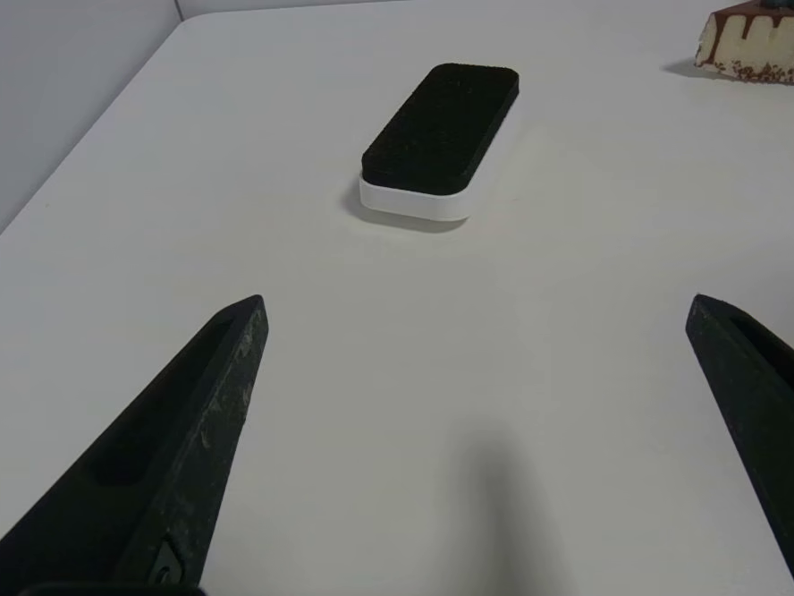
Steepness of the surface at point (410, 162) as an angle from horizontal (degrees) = 10
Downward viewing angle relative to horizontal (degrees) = 43
